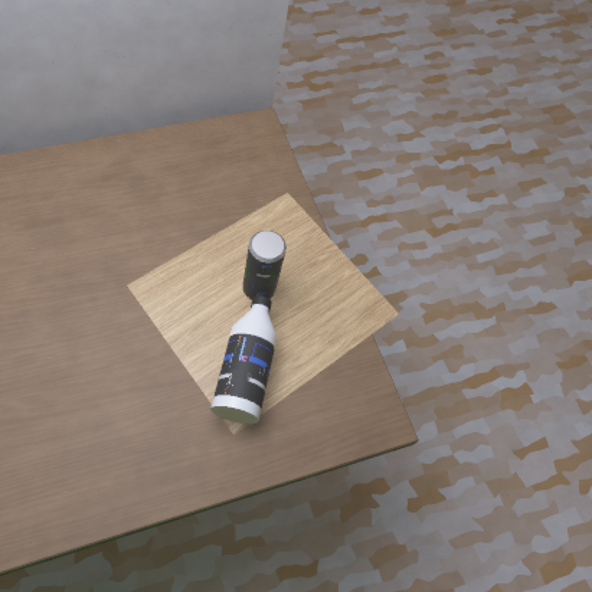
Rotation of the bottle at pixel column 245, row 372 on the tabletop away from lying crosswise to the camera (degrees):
79
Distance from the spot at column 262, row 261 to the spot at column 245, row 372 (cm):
15.3
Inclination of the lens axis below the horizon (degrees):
62
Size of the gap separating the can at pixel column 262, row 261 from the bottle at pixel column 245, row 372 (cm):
1.1
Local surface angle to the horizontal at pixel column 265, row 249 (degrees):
1
